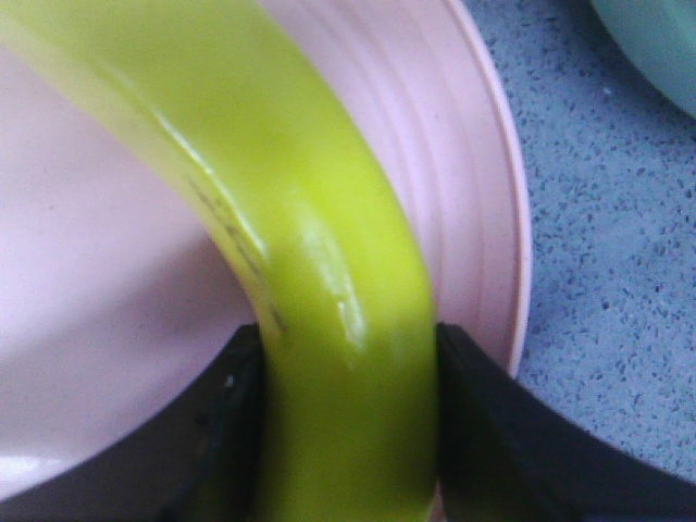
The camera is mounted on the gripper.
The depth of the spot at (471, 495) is 7.9 centimeters.
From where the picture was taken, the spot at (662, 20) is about 11.9 centimeters away.
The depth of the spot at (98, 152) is 12.3 centimeters.
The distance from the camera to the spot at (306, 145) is 9.3 centimeters.
